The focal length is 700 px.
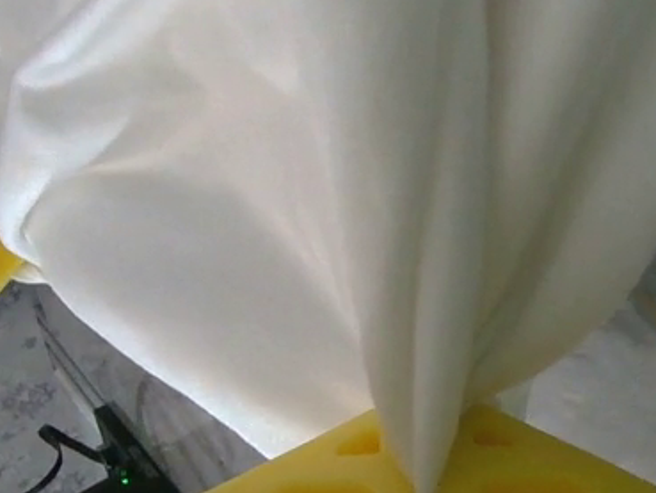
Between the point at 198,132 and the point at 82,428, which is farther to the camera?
the point at 82,428

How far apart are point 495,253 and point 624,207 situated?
0.02 metres

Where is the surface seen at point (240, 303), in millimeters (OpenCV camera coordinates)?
(-15, 10, 129)

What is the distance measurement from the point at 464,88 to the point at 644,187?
0.082 feet

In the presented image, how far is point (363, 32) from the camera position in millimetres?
81

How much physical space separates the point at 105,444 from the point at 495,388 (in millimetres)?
538

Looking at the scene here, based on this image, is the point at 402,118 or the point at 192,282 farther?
the point at 192,282

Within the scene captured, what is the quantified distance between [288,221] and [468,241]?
2.08 inches

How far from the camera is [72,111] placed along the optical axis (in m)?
0.15

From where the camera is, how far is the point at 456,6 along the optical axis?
0.253 feet

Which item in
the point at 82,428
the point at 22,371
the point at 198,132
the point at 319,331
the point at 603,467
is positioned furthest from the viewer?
the point at 22,371

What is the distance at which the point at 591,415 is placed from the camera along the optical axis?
0.12m

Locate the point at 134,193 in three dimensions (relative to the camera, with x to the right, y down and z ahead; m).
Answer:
(-0.039, -0.011, 0.148)

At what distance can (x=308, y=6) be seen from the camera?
0.09m

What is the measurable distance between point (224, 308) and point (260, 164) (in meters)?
0.03

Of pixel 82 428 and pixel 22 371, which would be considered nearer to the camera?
pixel 82 428

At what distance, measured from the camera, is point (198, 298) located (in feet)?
0.44

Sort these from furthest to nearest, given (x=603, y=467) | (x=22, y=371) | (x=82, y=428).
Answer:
(x=22, y=371)
(x=82, y=428)
(x=603, y=467)

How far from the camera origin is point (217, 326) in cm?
13.2

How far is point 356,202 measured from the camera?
3.25 inches

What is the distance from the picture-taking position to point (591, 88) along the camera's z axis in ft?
0.25

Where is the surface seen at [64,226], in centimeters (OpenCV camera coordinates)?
(-5.6, -0.5, 15.7)
